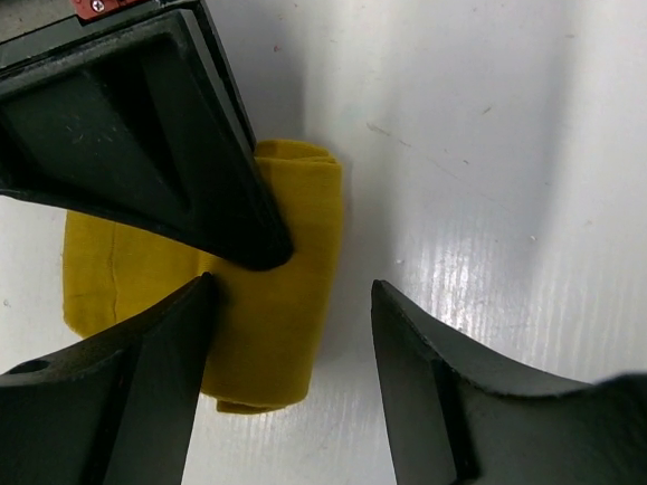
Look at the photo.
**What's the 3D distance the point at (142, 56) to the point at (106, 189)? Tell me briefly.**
It comes to 3.8 cm.

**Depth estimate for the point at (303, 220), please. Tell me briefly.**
I'd estimate 14.3 cm.

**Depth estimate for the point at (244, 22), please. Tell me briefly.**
Depth: 16.6 cm.

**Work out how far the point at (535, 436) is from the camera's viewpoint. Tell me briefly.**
The camera is 4.9 cm from the point at (535, 436).

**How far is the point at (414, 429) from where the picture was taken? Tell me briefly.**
I'd estimate 9.1 cm.

